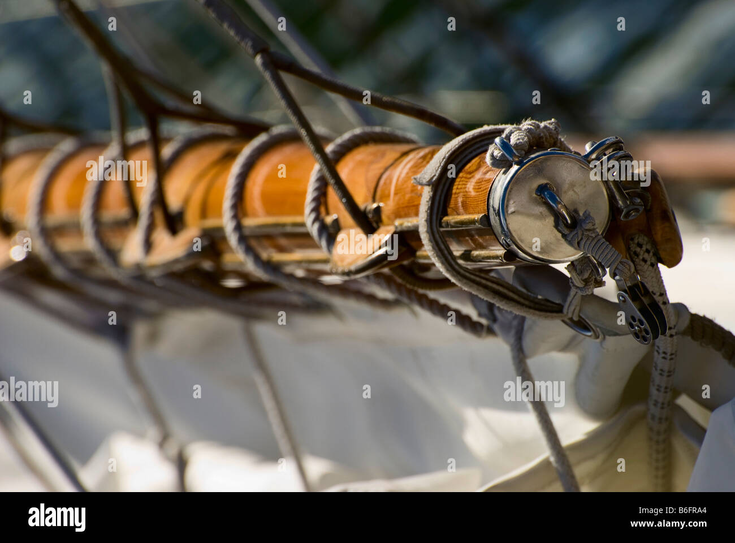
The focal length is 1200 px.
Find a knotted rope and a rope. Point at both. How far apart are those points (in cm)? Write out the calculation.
Knotted rope: pixel (527, 141), depth ≈ 75.2 cm
Rope: pixel (659, 369), depth ≈ 86.7 cm
Offset across the image ≈ 18.9 cm
Depth offset = 86.7 − 75.2 = 11.5 cm
Straight-line distance = √(offset across the image² + depth offset²) = √(18.9² + 11.5²) = 22.1 cm
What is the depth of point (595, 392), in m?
0.908
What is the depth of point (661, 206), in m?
0.794
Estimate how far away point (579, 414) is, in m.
0.934
